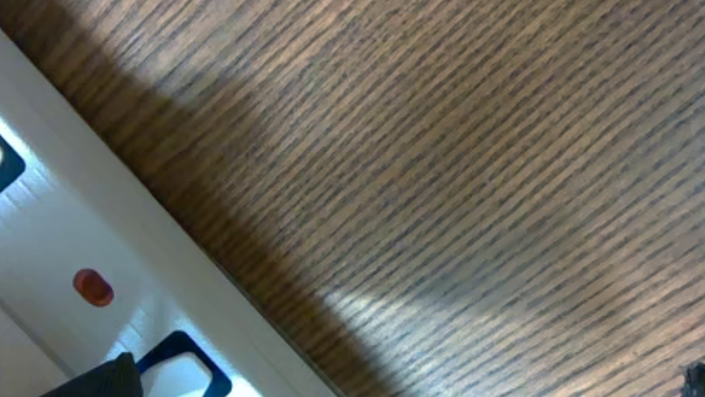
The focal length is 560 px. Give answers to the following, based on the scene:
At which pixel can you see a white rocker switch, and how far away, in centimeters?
(175,390), 11.1 centimeters

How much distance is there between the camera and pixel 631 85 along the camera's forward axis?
0.311ft

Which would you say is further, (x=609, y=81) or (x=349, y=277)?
(x=349, y=277)

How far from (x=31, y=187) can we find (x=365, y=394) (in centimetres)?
7.9

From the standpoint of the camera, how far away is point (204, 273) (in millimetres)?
119

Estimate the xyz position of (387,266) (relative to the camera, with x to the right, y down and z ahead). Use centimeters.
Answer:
(0.8, 1.4, 11.7)

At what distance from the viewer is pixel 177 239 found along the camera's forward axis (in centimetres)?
11.9

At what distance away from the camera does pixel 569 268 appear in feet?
0.35

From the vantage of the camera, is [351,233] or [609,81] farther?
[351,233]

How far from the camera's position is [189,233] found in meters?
0.12

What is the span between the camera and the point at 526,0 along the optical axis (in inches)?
3.76

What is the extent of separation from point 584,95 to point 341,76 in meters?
0.05

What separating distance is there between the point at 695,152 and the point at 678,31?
2.2 cm

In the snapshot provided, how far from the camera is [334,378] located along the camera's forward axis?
128 mm

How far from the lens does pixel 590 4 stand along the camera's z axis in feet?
0.30

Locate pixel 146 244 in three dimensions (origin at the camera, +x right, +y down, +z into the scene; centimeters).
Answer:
(-3.9, 0.9, 11.2)

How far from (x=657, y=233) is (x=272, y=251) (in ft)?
0.26

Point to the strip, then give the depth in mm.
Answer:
[54,221], 107 mm
